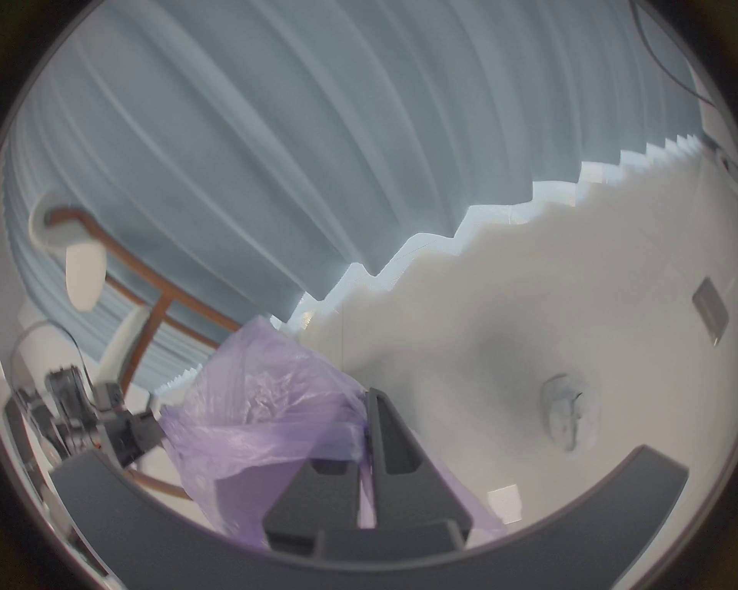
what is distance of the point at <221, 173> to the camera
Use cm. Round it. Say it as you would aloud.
thirty-two centimetres
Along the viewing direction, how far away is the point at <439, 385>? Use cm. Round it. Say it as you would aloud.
thirty-two centimetres
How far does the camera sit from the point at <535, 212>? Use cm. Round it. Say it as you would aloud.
thirty-six centimetres
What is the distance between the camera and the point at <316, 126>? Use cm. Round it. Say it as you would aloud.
twenty-nine centimetres
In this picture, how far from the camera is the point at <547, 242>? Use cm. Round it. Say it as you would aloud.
thirty-two centimetres
